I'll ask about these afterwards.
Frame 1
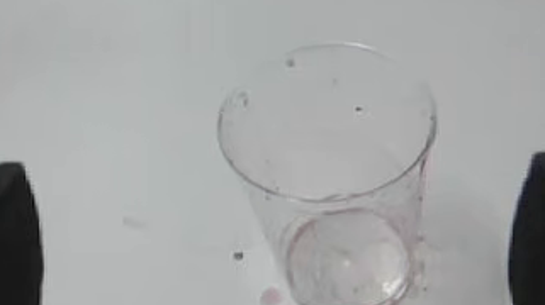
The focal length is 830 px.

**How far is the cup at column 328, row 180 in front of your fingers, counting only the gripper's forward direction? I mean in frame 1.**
Approx. 20.7 centimetres

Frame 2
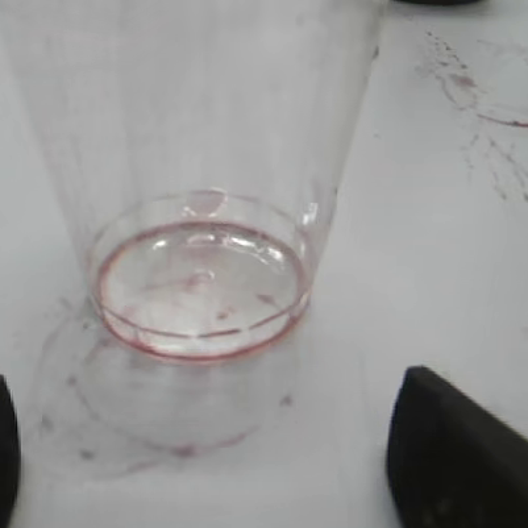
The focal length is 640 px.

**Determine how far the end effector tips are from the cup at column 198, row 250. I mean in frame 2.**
Approx. 5.5 centimetres

